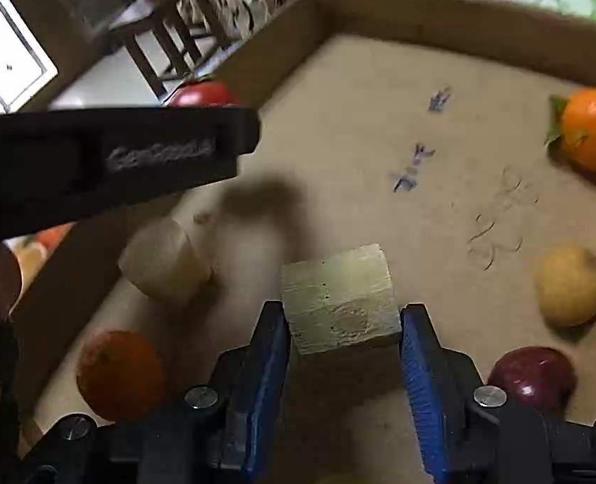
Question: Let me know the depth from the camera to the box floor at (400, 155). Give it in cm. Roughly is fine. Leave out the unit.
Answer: 19

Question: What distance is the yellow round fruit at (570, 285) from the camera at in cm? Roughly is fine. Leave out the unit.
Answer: 11

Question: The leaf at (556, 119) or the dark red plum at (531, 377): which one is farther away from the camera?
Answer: leaf

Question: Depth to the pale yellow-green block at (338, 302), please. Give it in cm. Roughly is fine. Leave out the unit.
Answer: 12

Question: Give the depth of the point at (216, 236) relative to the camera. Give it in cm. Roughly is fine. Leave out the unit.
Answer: 20

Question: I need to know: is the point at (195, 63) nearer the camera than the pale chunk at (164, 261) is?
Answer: Nope.

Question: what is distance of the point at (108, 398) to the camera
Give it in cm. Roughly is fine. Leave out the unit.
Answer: 14

